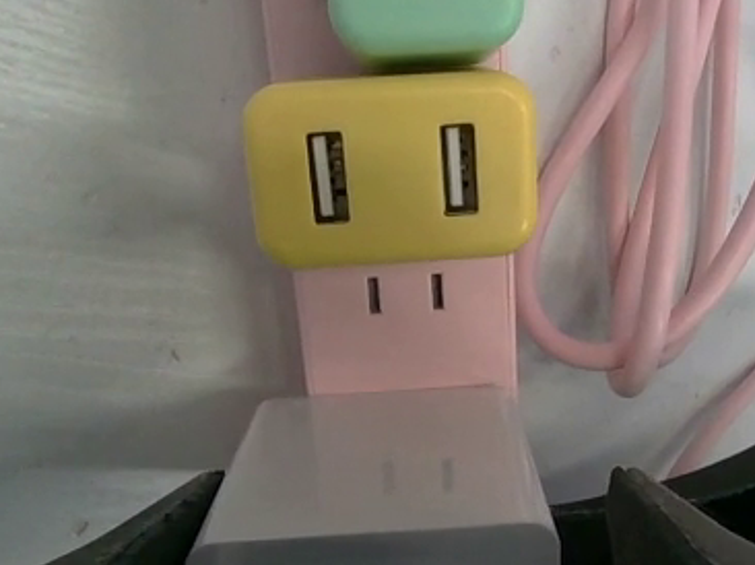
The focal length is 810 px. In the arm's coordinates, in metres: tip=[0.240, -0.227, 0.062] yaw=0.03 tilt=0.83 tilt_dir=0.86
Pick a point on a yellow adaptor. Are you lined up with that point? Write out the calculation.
Yellow adaptor: at (392, 168)
Spot straight below the gripper: (422, 481)
Offset right in the image ~ -0.006 m
Offset up in the image ~ 0.057 m
Image right, in the arm's axes = (cos(yaw), sin(yaw)) = (cos(0.03), sin(0.03)) = (1.000, 0.030)
Image up, in the arm's axes = (-sin(yaw), cos(yaw)) = (-0.030, 1.000)
Move = offset right * image right + offset up * image up = -0.006 * (1.000, 0.030) + 0.057 * (-0.030, 1.000) = (-0.008, 0.057) m
New position = tip + move = (0.240, -0.227) + (-0.008, 0.057) = (0.232, -0.170) m
Distance to move = sqrt((-0.008)**2 + 0.057**2) = 0.058 m
Lined up (within 0.02 m)? 0.058 >= 0.02, so no
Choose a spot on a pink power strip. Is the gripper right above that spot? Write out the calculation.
Pink power strip: at (450, 333)
Spot straight below the gripper: (422, 481)
Offset right in the image ~ 0.016 m
Offset up in the image ~ 0.024 m
Image right, in the arm's axes = (cos(yaw), sin(yaw)) = (cos(0.03), sin(0.03)) = (1.000, 0.030)
Image up, in the arm's axes = (-sin(yaw), cos(yaw)) = (-0.030, 1.000)
Move = offset right * image right + offset up * image up = 0.016 * (1.000, 0.030) + 0.024 * (-0.030, 1.000) = (0.015, 0.024) m
New position = tip + move = (0.240, -0.227) + (0.015, 0.024) = (0.255, -0.203) m
Distance to move = sqrt(0.015**2 + 0.024**2) = 0.028 m
Lined up (within 0.02 m)? 0.028 >= 0.02, so no
